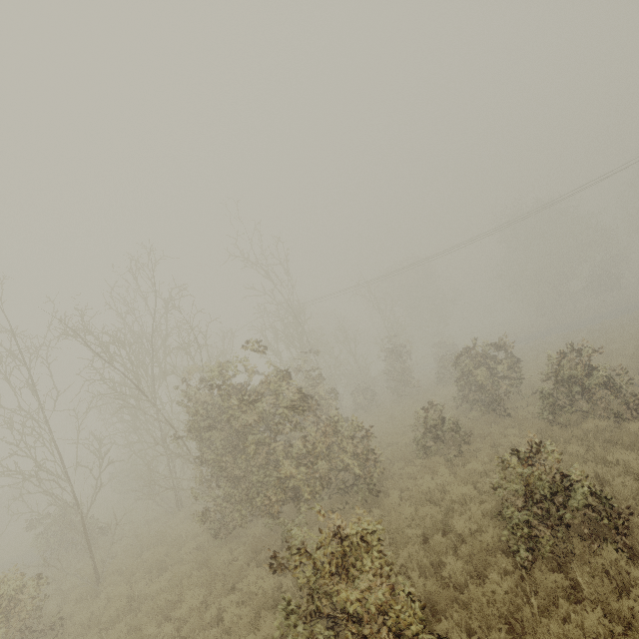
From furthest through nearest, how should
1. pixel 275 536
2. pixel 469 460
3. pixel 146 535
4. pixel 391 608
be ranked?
pixel 146 535
pixel 469 460
pixel 275 536
pixel 391 608

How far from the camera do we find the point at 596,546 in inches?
223

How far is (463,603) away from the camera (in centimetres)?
605

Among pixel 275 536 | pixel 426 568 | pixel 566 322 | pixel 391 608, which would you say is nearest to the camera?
pixel 391 608

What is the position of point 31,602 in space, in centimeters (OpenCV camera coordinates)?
(-762, 749, 845)

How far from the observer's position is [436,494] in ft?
30.7

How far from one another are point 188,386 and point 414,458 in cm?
939

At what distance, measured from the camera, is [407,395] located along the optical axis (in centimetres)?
2434

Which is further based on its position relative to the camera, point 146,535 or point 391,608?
point 146,535

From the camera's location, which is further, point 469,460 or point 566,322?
point 566,322

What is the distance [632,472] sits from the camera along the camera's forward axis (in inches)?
313

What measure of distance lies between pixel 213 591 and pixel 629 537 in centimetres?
961

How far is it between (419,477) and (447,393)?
10621 mm

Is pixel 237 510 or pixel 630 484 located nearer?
pixel 630 484

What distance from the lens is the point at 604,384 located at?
34.4 ft

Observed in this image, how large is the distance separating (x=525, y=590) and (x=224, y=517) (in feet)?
30.2

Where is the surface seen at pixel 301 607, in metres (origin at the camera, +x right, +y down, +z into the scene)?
(-0.30, 4.62, 5.12)
